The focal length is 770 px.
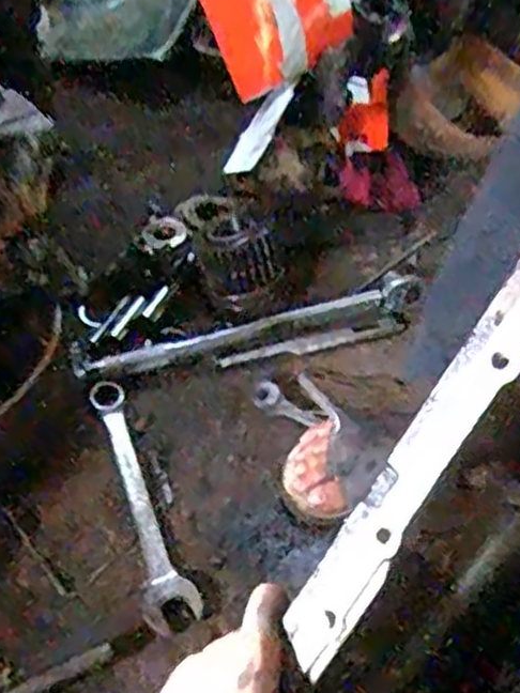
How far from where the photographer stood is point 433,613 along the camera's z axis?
511 millimetres

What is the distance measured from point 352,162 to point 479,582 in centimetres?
83.6

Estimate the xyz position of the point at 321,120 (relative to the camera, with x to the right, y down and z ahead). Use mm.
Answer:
(86, -315, 1093)

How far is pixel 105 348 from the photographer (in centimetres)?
92.6

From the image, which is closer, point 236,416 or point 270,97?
point 236,416

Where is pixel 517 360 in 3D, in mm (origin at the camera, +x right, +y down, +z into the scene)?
(122, 7, 369)

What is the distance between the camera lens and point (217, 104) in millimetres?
1424

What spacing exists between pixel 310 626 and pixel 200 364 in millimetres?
553

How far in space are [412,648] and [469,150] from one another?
37.57 inches

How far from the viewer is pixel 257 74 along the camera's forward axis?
1004 mm

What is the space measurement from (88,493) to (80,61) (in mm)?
884

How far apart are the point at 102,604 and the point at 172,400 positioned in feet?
0.849

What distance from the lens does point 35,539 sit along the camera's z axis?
76.0 centimetres

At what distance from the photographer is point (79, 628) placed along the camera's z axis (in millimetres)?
699

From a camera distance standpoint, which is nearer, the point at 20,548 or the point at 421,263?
the point at 20,548

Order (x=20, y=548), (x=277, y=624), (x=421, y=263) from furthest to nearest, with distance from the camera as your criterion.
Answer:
(x=421, y=263), (x=20, y=548), (x=277, y=624)

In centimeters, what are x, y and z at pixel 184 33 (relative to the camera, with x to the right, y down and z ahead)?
(-13.1, -54.2, 136.3)

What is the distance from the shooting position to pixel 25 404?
83.4 centimetres

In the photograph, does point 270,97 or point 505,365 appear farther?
point 270,97

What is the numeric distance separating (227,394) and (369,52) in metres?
0.581

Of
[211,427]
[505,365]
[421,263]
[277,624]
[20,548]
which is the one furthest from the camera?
[421,263]

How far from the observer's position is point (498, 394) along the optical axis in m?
0.371

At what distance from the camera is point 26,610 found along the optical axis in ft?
2.322
